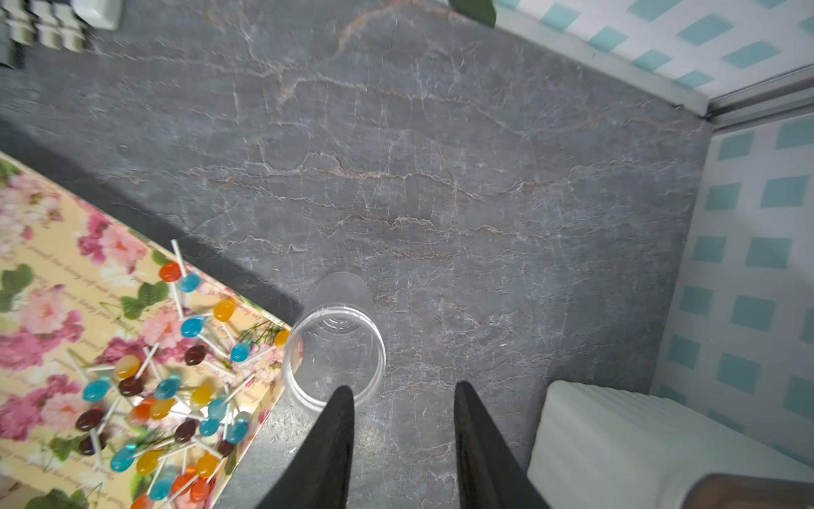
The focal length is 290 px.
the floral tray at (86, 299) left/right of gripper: Left
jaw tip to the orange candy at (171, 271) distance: 221 millimetres
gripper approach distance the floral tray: 115 millimetres
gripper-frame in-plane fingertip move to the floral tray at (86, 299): Left by 245 millimetres, down by 45 millimetres
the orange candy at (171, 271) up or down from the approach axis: Down
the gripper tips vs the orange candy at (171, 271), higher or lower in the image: Lower
